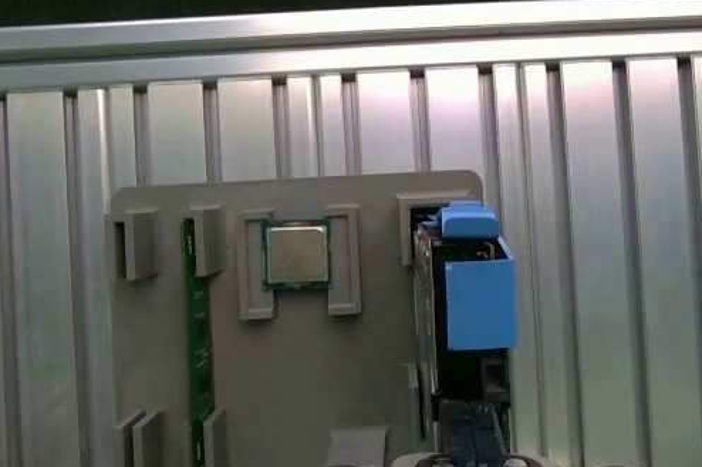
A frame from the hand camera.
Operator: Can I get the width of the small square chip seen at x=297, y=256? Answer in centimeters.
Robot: Roughly 3.2 cm.
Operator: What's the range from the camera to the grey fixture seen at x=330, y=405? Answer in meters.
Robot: Its depth is about 0.309 m.
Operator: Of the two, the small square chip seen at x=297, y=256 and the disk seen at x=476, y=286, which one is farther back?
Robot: My answer is the small square chip.
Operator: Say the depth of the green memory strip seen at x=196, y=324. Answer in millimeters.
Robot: I'd estimate 290 mm.
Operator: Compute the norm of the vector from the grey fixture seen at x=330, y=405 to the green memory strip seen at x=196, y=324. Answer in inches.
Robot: Somewhere around 3.3 in.
